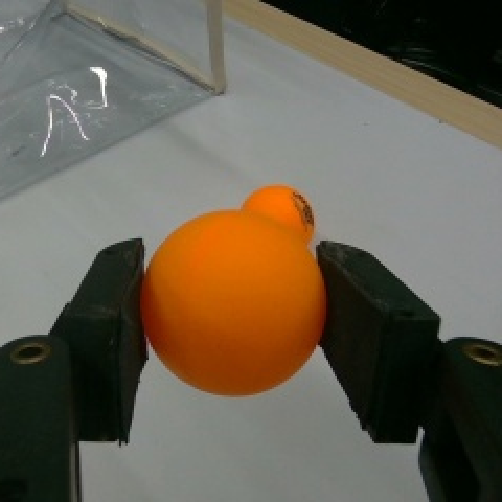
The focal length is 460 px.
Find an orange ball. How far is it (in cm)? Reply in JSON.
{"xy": [277, 201], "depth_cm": 22.4}
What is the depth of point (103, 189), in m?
0.280
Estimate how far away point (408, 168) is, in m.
0.303
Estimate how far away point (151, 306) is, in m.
0.089
